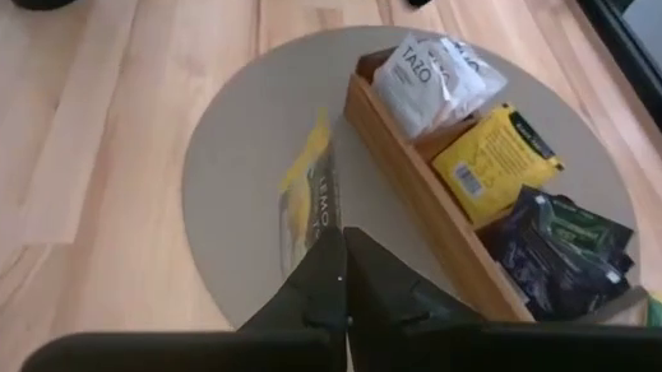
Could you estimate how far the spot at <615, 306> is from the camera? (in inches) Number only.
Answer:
9.7
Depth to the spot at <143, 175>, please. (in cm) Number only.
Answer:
33.3
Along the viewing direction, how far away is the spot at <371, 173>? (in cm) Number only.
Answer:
35.6
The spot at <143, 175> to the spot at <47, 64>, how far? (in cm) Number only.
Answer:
17.4
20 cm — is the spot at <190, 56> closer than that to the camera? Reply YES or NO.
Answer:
NO.
